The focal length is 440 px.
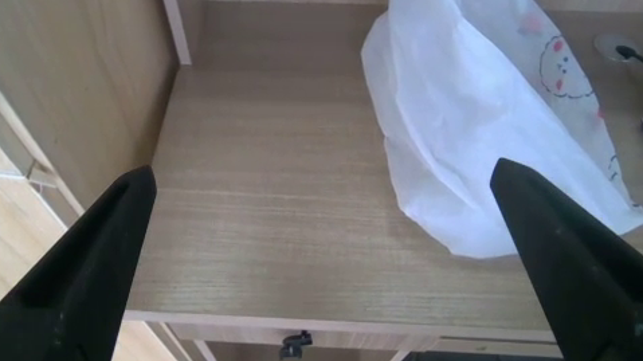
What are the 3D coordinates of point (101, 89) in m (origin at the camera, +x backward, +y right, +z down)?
(-0.393, -0.201, -0.083)

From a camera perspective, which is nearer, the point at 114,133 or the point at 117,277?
the point at 117,277

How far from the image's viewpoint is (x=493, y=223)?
39.8 cm

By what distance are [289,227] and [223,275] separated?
0.255ft

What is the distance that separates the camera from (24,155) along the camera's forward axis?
0.309m

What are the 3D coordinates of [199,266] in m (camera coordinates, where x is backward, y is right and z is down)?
(-0.398, -0.112, 0.079)

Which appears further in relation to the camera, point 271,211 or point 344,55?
point 344,55

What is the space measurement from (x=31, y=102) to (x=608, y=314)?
1.123 feet

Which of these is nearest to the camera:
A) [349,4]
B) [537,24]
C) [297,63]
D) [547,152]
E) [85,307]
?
[85,307]

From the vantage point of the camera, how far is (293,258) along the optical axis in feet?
1.348

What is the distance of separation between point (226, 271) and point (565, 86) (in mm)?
401

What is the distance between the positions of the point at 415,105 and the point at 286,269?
0.618 feet

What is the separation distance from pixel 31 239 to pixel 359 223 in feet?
1.030

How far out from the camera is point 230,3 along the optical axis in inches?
25.05

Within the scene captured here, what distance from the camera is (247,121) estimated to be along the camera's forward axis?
505 millimetres

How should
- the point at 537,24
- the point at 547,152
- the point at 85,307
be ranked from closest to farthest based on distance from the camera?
the point at 85,307 → the point at 547,152 → the point at 537,24

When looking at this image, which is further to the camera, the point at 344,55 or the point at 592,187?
the point at 344,55

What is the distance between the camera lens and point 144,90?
1.583 ft

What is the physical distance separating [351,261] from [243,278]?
9.9 cm

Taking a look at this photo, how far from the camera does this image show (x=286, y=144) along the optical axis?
0.490m

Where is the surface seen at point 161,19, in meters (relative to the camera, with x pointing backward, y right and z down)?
(-0.506, -0.185, -0.185)

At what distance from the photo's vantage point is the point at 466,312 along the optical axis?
396 millimetres

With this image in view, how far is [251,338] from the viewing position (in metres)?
0.467
